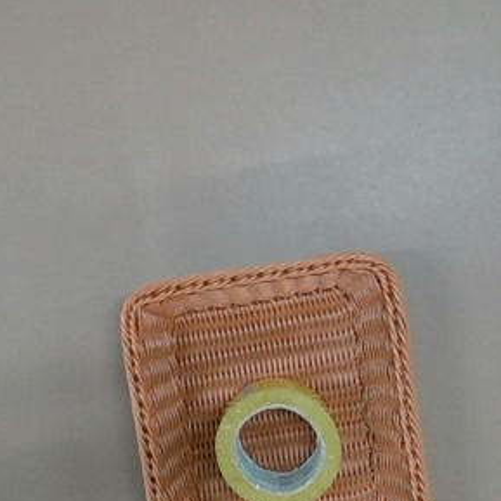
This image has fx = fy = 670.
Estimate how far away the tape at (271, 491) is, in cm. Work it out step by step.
Actual size ≈ 10.8 cm
Edges: (223, 472), (330, 419)
Apparent size = √((330 − 223)² + (472 − 419)²) = 119 px
Distance = focal length × actual size ÷ apparent size = 670 × 10.8 ÷ 119 = 60.8 cm
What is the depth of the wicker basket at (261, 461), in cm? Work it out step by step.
Actual size ≈ 24.3 cm
Edges: (145, 479), (421, 437)
Apparent size = √((421 − 145)² + (479 − 437)²) = 279 px
Distance = focal length × actual size ÷ apparent size = 670 × 24.3 ÷ 279 = 58.4 cm
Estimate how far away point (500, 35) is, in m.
0.605
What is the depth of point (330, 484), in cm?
58.8
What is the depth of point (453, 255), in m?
0.618
